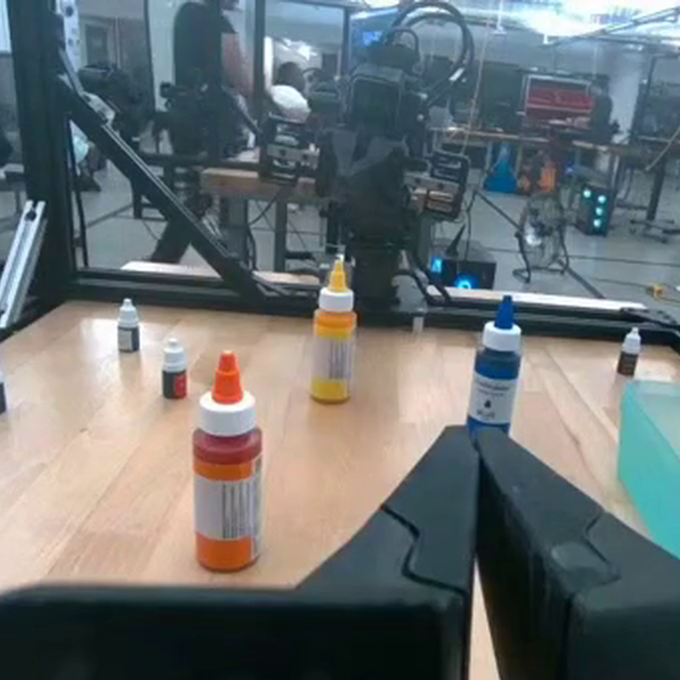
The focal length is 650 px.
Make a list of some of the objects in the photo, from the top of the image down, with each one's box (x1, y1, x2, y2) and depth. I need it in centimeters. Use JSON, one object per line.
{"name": "black monitor", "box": [477, 62, 524, 132], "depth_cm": 450.2}
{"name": "black computer tower", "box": [574, 183, 614, 235], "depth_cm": 476.2}
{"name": "black computer tower", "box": [429, 243, 497, 289], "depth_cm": 289.2}
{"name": "yellow glue bottle", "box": [311, 259, 357, 403], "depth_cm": 52.4}
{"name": "blue glue bottle", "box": [467, 295, 520, 433], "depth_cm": 48.0}
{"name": "orange glue bottle", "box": [193, 351, 263, 570], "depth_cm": 31.8}

